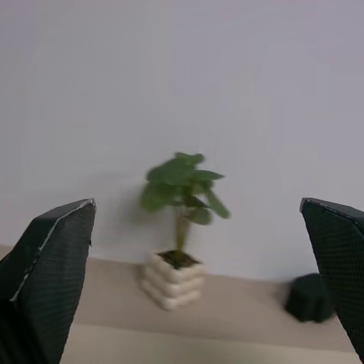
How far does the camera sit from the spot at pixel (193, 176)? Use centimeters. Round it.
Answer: 55 cm
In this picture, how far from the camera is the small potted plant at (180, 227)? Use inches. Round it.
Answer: 22 in
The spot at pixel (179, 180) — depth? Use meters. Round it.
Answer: 0.50 m
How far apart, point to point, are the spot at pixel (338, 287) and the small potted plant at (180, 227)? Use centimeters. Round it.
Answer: 49 cm
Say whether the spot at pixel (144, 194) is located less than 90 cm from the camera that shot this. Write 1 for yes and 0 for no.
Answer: 1
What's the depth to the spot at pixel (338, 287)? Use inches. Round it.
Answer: 3 in
